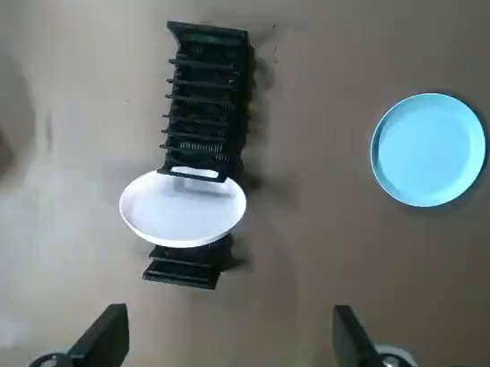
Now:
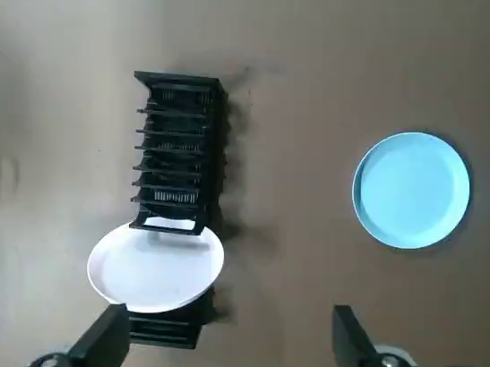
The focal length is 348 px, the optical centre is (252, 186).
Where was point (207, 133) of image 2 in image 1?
[233, 87]
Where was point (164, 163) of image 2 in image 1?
[192, 113]
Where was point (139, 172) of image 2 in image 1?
[168, 120]
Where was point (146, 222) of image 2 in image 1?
[172, 169]
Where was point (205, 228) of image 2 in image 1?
[228, 178]
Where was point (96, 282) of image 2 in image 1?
[127, 216]
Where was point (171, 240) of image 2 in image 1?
[195, 188]
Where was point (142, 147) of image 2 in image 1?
[172, 96]
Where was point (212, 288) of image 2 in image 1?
[232, 236]
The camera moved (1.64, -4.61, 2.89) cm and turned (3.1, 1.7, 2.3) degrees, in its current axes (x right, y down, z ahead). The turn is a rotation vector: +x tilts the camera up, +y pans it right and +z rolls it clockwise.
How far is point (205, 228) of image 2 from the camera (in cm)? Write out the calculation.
Match in image 1: (228, 178)
Lens distortion: small
Without the rotation = (228, 178) rotated by (-3.1, -1.7, -2.3) degrees = (218, 198)
Parallax in y = 198 - 228 = -30 px
Pixels from centre = 198 - 186 = 12 px
Depth = (focal length * move down - pixels from centre * move ahead) / parallax = (348 * (-4.61) - 12 * 2.89) / (-30) = (-1604.28 - 34.68) / (-30) = -1638.96 / (-30) = 54.6 cm
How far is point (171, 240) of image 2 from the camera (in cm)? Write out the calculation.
Match in image 1: (195, 188)
Lens distortion: small
Without the rotation = (195, 188) rotated by (-3.1, -1.7, -2.3) degrees = (185, 209)
Parallax in y = 209 - 240 = -31 px
Pixels from centre = 209 - 186 = 23 px
Depth = (focal length * move down - pixels from centre * move ahead) / parallax = (348 * (-4.61) - 23 * 2.89) / (-31) = (-1604.28 - 66.47) / (-31) = -1670.75 / (-31) = 53.9 cm
